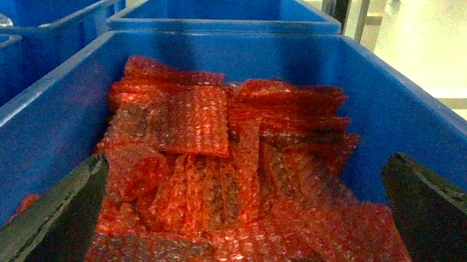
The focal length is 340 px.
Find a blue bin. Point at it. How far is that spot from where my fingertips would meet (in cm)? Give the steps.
Where the fingertips would meet: pixel (241, 164), depth ≈ 10.1 cm
Blue bin: pixel (190, 11), depth ≈ 93.8 cm
Forward = object depth − fingertip depth = 93.8 − 10.1 = 83.7 cm
Right of the fingertips ≈ -6.7 cm
Down from the fingertips ≈ -23.1 cm
Total distance = √(forward² + right² + down²) = √(83.7² + (-6.7)² + (-23.1)²) = 87.1 cm
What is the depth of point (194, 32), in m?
0.503
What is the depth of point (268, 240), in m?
0.236
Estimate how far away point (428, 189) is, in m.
0.084
